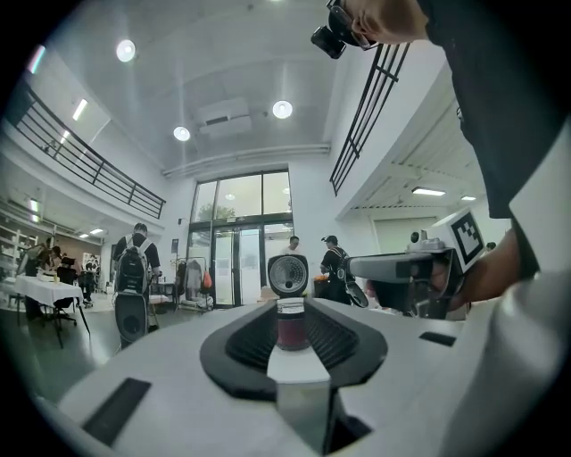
<question>How far apart are the point at (357, 224) and the point at (276, 215) in real space, point to point? Tell me briefly.</question>
<answer>I get 239 cm.</answer>
<question>need distance the point at (281, 112) to the point at (268, 230)
Tell me briefly.</question>
<answer>Roughly 330 cm in a straight line.</answer>
<question>What's the as-the-crow-flies distance from the point at (189, 195) to the point at (301, 123)? Tell me briefly.</question>
<answer>That's roughly 444 cm.</answer>
<question>Does the point at (189, 195) fall at a range of less than 200 cm from the camera? Reply YES or NO.</question>
<answer>NO</answer>
<question>Tell me how far into the scene the point at (281, 112) sits, measured from the camera. Tell me briefly.</question>
<answer>The point at (281, 112) sits about 283 cm away.</answer>
<question>Under 200 cm from the camera, the point at (276, 215)? Reply YES or NO.</question>
<answer>NO</answer>
<question>How far away does the point at (261, 208) sit from the point where this was shot? Tell me briefly.</question>
<answer>That's 413 cm.</answer>
<question>The point at (357, 224) — depth? Tell me briefly.</question>
<answer>360 cm or so.</answer>
